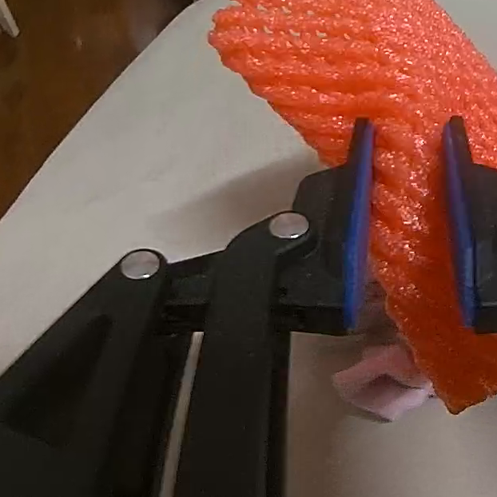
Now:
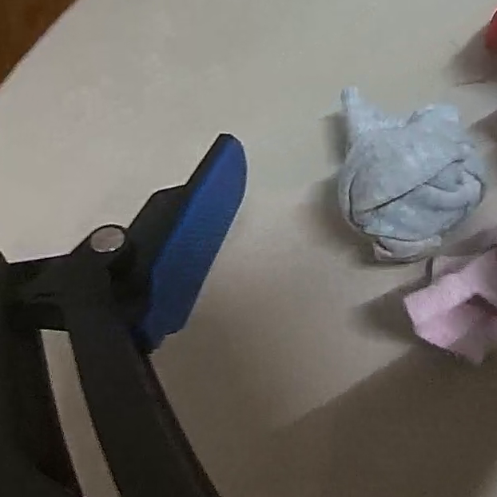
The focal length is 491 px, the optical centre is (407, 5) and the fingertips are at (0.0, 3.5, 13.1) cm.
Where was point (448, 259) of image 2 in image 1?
[371, 348]
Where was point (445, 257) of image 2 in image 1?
[369, 347]
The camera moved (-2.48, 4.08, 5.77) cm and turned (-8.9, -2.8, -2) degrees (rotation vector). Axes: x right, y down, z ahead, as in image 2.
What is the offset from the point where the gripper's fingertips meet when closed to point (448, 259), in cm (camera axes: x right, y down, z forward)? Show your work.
Same point in image 1: (371, 348)
Lens distortion: too large to triangulate
Depth: about 15.1 cm
Right of the camera: about 1.4 cm
Down from the camera: about 8.6 cm
Offset = (right, down, depth) - fingertips = (1.4, 8.6, 15.1) - (0.0, 3.5, 13.1) = (1.4, 5.1, 2.0) cm
Would closing now pinch that exact spot? no
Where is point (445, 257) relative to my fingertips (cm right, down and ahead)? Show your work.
Same point in image 1: (369, 347)
Lens distortion: too large to triangulate
Depth: about 15.2 cm
Right of the camera: about 1.3 cm
Down from the camera: about 8.6 cm
Offset = (right, down, depth) - fingertips = (1.3, 8.6, 15.2) - (0.0, 3.5, 13.1) = (1.3, 5.1, 2.1) cm
Would closing now pinch that exact spot? no
